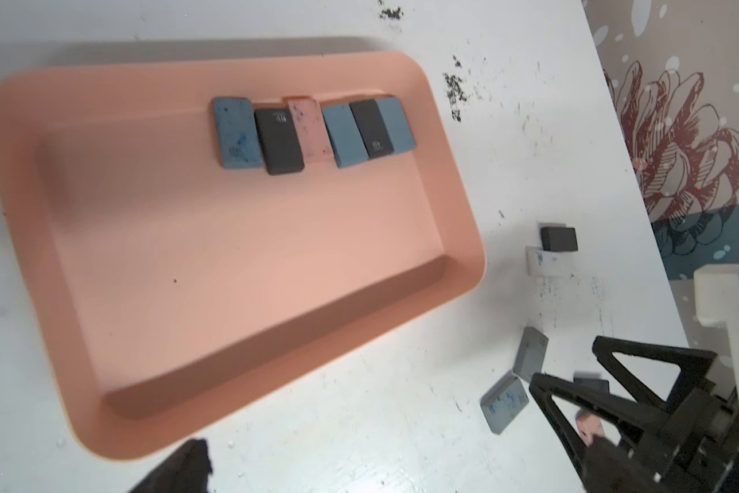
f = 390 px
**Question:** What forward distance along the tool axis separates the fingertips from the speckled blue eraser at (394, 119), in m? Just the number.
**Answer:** 0.27

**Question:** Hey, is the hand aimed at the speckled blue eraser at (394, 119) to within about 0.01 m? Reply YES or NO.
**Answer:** NO

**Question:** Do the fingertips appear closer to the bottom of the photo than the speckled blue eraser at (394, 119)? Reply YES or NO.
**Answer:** YES

